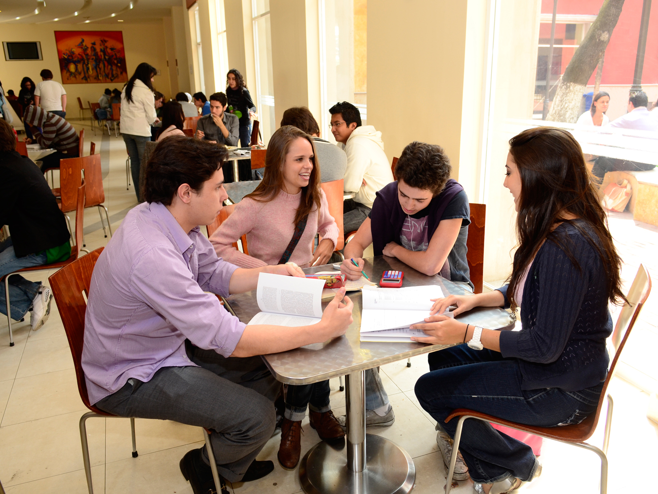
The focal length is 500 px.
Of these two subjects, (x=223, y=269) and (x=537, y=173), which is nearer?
(x=537, y=173)

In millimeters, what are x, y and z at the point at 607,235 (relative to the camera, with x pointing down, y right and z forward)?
(-31, 749, 1316)

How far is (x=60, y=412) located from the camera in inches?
91.2

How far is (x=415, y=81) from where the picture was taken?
3.49 meters

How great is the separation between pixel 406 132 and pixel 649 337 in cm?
210

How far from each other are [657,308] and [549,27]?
5.28 feet

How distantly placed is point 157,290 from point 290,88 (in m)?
5.50

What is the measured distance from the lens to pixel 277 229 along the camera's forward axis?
2.17 m

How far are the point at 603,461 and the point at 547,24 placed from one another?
234 cm

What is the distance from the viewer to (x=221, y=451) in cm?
155

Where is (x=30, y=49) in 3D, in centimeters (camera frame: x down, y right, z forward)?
(-721, -1092, 1838)

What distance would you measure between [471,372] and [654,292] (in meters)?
1.38

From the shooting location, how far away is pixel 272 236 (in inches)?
85.7

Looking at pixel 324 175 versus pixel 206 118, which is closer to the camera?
pixel 324 175

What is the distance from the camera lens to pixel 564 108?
8.86 ft

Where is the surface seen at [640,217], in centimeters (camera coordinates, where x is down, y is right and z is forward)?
(-14, 152, 238)

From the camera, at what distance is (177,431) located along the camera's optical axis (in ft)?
7.08

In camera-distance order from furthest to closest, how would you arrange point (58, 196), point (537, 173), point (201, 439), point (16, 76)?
point (16, 76)
point (58, 196)
point (201, 439)
point (537, 173)

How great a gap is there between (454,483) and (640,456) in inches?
30.0

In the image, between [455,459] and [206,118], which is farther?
[206,118]

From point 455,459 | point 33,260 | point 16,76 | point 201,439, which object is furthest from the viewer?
point 16,76

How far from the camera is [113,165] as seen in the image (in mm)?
9020

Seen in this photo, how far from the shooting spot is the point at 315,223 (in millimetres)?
2272
